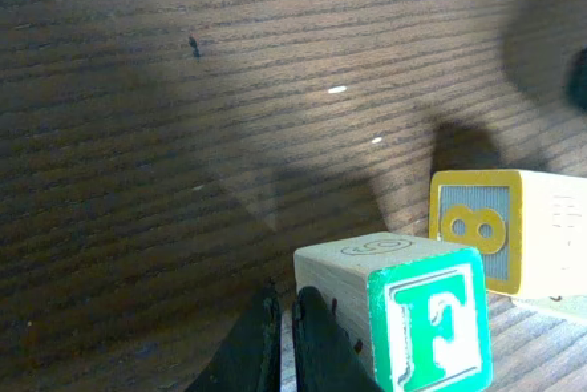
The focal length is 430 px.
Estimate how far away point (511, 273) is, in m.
0.101
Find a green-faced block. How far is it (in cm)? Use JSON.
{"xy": [400, 282], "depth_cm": 8.2}
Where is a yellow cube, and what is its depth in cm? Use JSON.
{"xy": [521, 214], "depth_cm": 10.1}
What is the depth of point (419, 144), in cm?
12.6
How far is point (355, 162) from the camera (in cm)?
11.5
